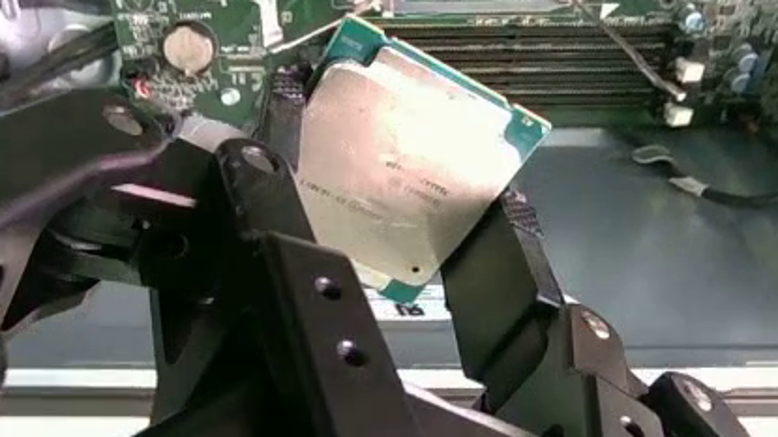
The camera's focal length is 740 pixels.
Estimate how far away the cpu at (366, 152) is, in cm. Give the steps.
Actual size ~ 4.1 cm
Endpoints: (302, 116), (481, 216)
Apparent size = sqrt((481 - 302)**2 + (216 - 116)**2) = 205 px
Depth = focal length * actual size / apparent size = 740 * 4.1 / 205 = 14.8 cm
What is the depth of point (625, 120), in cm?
32.1
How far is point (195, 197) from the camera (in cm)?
11.0
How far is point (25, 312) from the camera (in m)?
0.096
